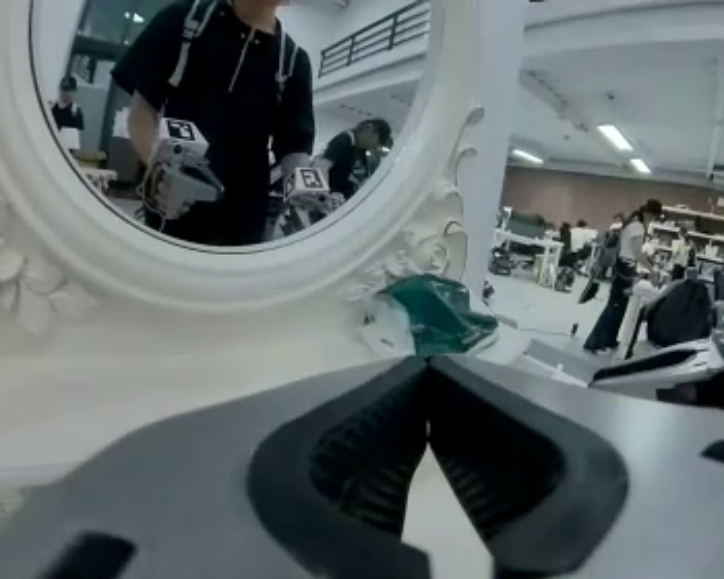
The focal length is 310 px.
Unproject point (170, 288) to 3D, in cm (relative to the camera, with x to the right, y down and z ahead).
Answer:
(-16.7, 0.6, 26.6)

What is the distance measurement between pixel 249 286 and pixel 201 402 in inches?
4.32

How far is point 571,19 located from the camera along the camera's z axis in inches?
61.99

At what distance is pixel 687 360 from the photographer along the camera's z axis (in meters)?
0.173

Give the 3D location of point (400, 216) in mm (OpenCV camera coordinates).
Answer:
(44, -86, 362)

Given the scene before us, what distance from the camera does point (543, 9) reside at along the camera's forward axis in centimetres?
172.0

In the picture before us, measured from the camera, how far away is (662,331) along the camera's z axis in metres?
1.260

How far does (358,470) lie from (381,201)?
31.0cm

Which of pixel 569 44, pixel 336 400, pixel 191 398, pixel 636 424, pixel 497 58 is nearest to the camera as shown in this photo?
pixel 636 424

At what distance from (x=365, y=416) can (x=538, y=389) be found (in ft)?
0.162

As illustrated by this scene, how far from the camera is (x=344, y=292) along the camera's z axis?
1.218ft

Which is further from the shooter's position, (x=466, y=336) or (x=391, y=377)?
(x=466, y=336)

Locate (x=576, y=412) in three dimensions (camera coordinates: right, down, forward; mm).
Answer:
(51, 34, 68)

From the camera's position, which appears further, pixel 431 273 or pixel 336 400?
pixel 431 273

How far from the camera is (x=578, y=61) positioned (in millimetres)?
1884

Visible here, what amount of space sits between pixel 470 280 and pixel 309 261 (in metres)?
0.348

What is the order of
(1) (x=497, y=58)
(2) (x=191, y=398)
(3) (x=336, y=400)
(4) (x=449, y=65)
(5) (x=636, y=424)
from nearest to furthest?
1. (5) (x=636, y=424)
2. (3) (x=336, y=400)
3. (2) (x=191, y=398)
4. (4) (x=449, y=65)
5. (1) (x=497, y=58)

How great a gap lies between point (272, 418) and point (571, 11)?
317.5 cm

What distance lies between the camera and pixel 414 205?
36.8 centimetres

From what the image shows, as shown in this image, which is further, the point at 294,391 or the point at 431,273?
the point at 431,273

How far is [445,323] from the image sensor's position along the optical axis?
0.339 meters

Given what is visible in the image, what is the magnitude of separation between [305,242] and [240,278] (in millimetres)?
77

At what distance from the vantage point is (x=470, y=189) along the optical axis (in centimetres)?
45.6
